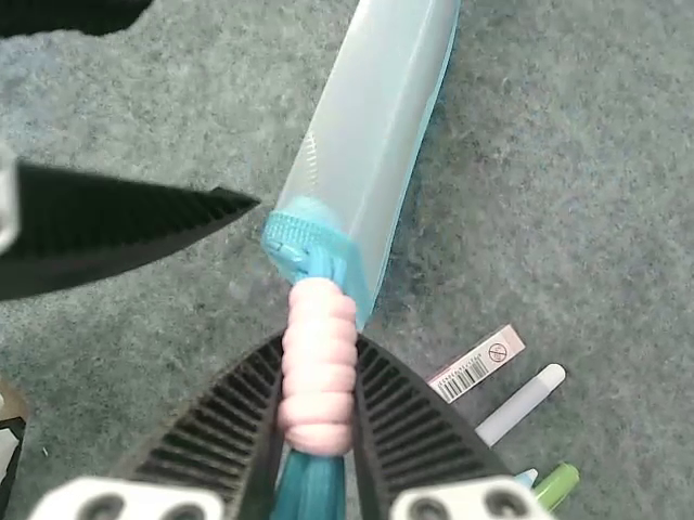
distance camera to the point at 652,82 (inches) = 12.7
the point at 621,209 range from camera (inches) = 12.0
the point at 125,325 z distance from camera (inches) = 10.3
